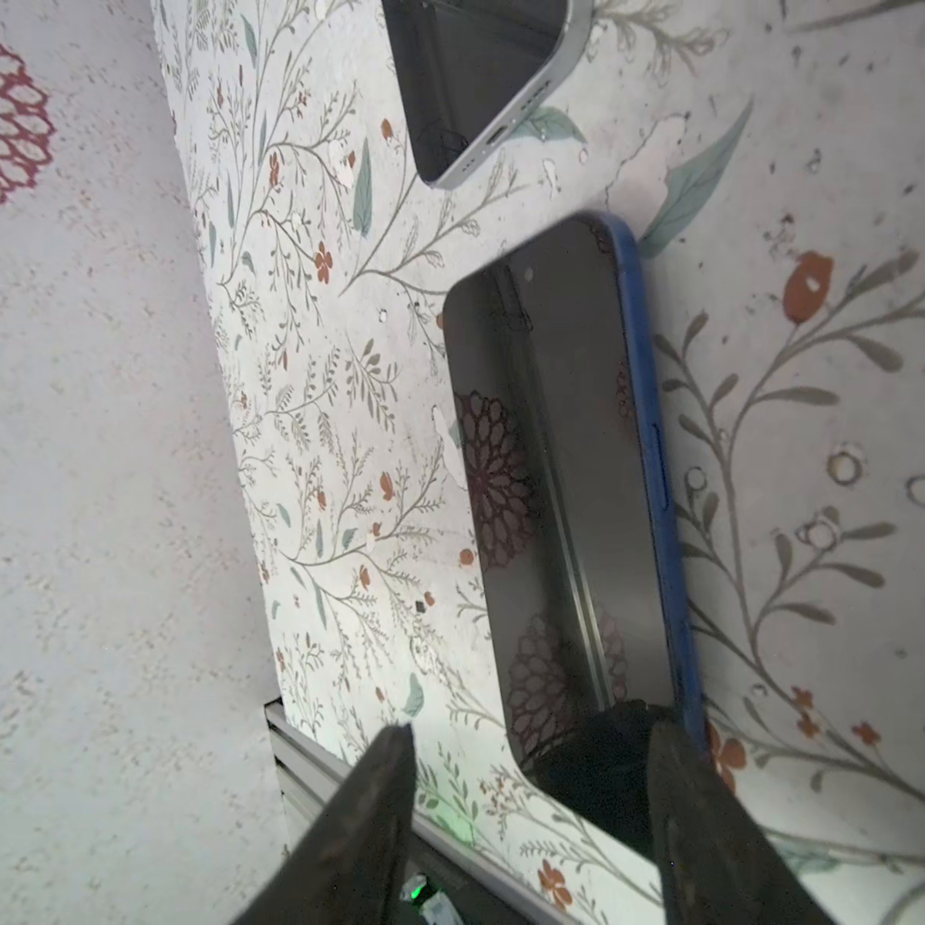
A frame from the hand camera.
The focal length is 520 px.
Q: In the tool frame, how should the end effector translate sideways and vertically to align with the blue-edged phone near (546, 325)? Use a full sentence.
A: In the gripper's frame, pointing the fingers straight at the blue-edged phone near (546, 325) calls for a shift of 0.2cm right and 5.7cm up.
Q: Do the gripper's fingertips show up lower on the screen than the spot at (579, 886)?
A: No.
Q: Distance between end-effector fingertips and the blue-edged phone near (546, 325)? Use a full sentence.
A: The blue-edged phone near (546, 325) lies roughly 8.9cm from the fingertips.
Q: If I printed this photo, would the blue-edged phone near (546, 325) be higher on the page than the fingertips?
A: Yes.
